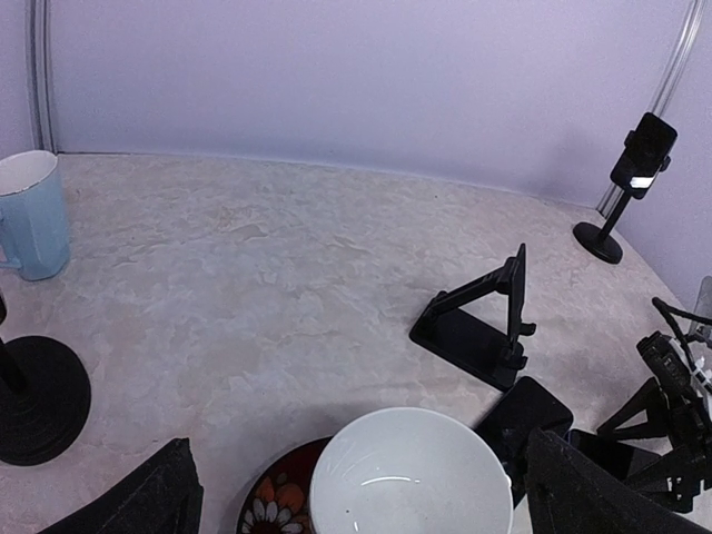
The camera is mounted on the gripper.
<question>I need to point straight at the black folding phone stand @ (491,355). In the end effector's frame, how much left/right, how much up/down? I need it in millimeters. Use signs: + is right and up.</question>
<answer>[134, -155]</answer>
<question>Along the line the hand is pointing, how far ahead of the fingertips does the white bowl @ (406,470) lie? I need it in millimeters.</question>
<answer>87</answer>
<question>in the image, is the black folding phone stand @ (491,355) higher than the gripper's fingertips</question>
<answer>yes</answer>
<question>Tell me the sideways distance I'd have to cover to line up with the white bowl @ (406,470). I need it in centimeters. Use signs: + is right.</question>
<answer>3.1</answer>
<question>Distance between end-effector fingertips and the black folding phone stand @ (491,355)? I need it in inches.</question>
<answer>12.2</answer>
